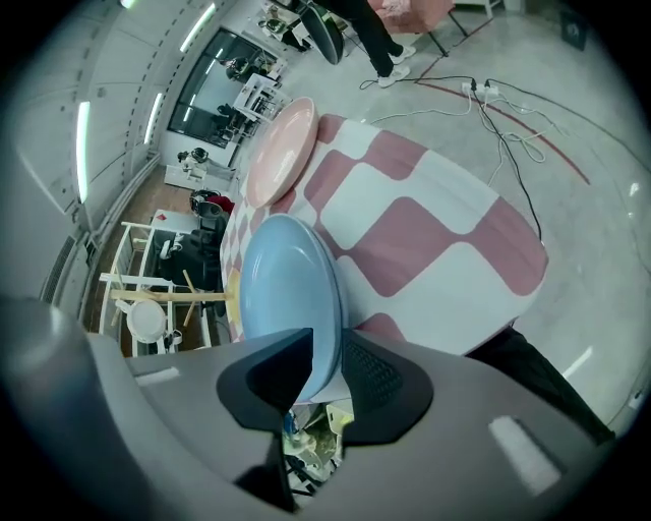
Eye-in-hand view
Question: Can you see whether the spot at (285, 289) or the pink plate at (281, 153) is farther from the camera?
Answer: the pink plate

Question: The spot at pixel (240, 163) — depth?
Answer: 329.0 centimeters

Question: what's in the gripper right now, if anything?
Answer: The gripper jaws are around the edge of a light blue plate.

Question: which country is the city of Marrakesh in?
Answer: Marrakesh is in Morocco.

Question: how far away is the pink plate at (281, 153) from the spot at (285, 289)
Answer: 31.9 centimeters

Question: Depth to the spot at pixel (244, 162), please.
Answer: 302.6 centimeters

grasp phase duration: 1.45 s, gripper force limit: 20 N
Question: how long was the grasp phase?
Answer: The grasp phase lasted 1.45 s.

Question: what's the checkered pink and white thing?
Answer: It's a cloth covering the table.

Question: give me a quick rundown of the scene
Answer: A gripper is working at a table with a checkered cloth and some plates on it. Someone in dark pants and white shoes is standing nearby, with cables running across a pale floor. There's more equipment and a dark window or glass panel in the background.

